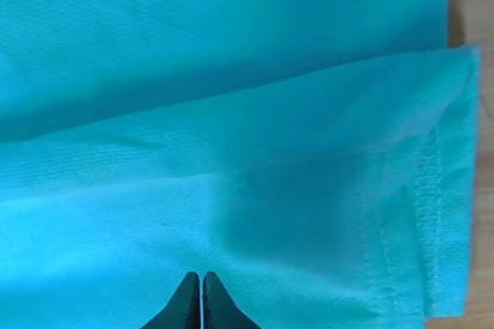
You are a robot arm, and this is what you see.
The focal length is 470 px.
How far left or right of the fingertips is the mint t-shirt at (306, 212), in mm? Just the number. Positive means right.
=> 31
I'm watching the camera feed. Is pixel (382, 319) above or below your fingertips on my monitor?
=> below
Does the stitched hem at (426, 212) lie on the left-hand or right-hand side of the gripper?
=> right
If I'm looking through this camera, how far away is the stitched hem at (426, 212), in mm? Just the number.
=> 131
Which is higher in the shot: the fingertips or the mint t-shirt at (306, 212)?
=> the mint t-shirt at (306, 212)
